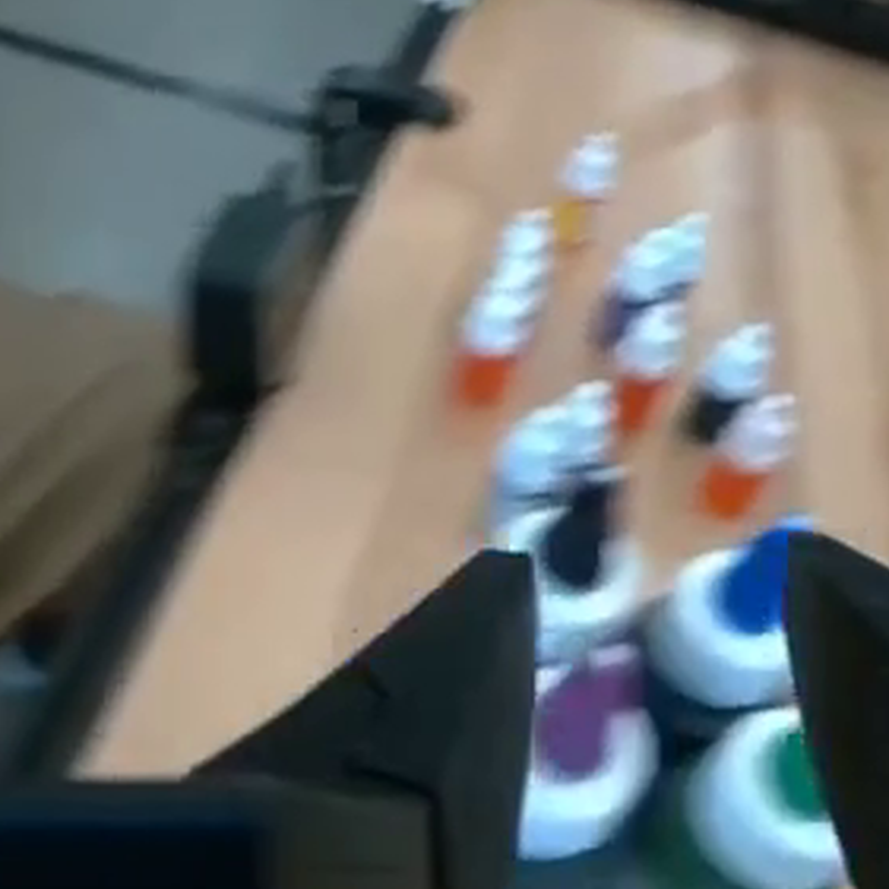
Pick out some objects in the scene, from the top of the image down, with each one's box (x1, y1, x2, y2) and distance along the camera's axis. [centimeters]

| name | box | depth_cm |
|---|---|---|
| small dropper bottle | [550, 133, 620, 250] | 41.2 |
| white bottle | [497, 209, 554, 263] | 35.5 |
| small dropper bottle | [661, 212, 709, 301] | 38.3 |
| small dropper bottle | [592, 228, 677, 354] | 37.2 |
| white bottle | [484, 253, 550, 316] | 34.4 |
| small dropper bottle | [456, 291, 532, 408] | 32.9 |
| small dropper bottle | [614, 304, 683, 440] | 34.3 |
| small dropper bottle | [683, 323, 772, 446] | 34.5 |
| white bottle | [563, 380, 614, 471] | 30.3 |
| small dropper bottle | [699, 395, 797, 519] | 32.3 |
| white bottle | [484, 405, 576, 535] | 29.1 |
| small dropper bottle | [497, 465, 645, 664] | 18.5 |
| white cylinder | [500, 509, 645, 664] | 18.2 |
| white bottle | [642, 516, 810, 753] | 18.7 |
| white cylinder | [642, 550, 791, 709] | 18.9 |
| white cylinder | [519, 709, 658, 861] | 15.7 |

